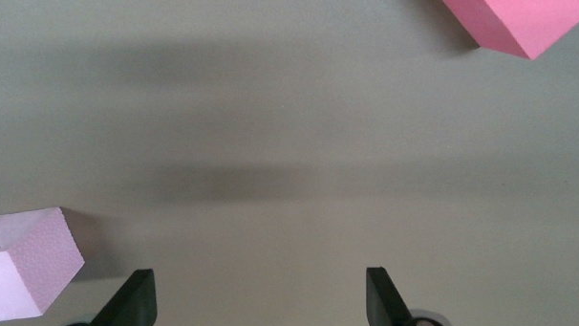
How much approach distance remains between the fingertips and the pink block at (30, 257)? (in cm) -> 10.1cm
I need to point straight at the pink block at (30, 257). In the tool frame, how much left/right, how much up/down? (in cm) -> 17.5cm left, 3.9cm down
